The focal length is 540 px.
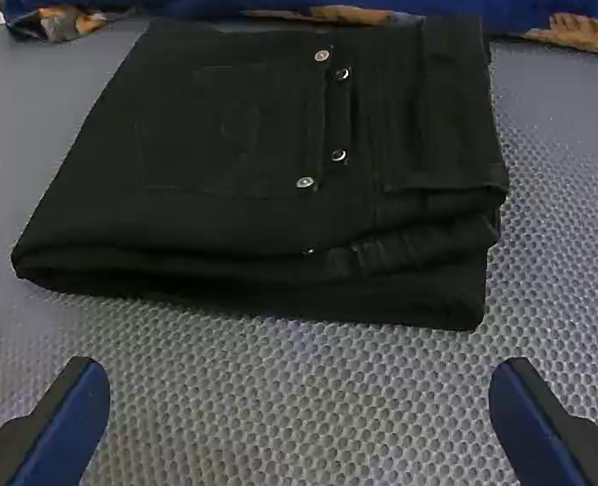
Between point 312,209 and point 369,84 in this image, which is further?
point 369,84

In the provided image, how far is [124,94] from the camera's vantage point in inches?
13.29

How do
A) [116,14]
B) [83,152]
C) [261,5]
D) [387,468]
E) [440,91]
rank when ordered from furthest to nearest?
1. [116,14]
2. [261,5]
3. [83,152]
4. [440,91]
5. [387,468]

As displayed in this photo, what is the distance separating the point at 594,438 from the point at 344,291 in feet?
0.534

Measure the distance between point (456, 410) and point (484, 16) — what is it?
0.977ft

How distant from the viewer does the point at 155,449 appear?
214 millimetres

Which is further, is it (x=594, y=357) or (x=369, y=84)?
(x=369, y=84)

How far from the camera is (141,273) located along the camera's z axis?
0.257 m

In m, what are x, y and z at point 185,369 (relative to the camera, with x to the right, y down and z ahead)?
(-0.052, 0.059, 0.240)

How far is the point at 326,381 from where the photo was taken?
0.751ft

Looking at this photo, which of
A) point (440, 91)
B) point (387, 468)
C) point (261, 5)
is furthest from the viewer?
point (261, 5)

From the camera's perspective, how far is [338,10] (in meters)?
0.401

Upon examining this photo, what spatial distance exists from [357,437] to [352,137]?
0.154 m

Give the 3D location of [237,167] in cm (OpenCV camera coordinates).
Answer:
(-3.3, -4.1, 28.4)

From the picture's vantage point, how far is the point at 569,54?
1.211ft

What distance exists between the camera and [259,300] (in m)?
0.248

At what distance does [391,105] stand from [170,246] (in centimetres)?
14.0

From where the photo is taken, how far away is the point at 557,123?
0.318 m

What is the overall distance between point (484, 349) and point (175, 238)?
15.2cm

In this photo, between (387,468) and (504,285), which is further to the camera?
(504,285)

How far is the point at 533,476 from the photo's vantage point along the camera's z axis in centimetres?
8.8

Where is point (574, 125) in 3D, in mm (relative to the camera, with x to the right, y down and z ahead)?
(183, -76, 315)

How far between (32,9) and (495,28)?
45.8 centimetres
